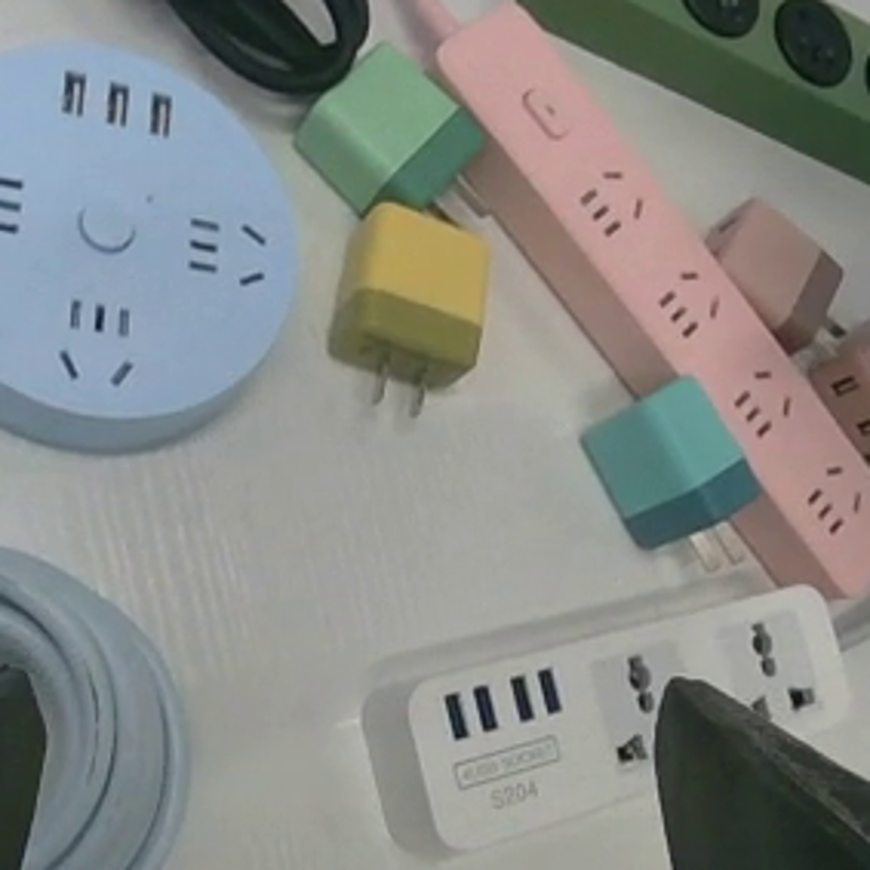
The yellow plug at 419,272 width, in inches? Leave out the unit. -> 1.8
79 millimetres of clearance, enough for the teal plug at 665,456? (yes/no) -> yes
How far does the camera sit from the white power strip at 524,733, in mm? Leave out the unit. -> 341
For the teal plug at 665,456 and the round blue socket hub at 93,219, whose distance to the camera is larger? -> teal plug
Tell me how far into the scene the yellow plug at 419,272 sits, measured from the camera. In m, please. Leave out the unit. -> 0.361
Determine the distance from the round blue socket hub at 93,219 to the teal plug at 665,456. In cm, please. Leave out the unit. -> 18.3
